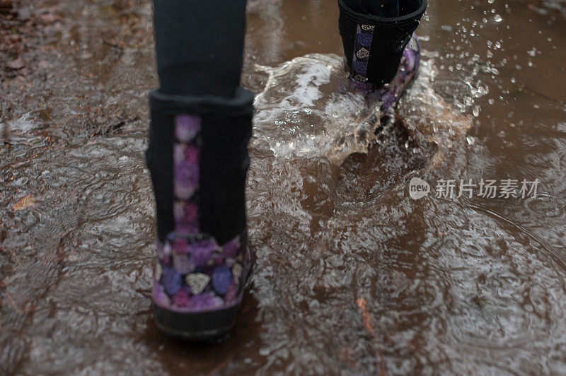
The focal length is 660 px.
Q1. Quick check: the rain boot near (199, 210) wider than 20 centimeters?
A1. no

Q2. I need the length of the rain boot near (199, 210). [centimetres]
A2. 29.7

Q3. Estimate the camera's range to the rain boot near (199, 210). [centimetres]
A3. 79.4

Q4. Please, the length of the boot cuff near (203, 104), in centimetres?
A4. 11.8

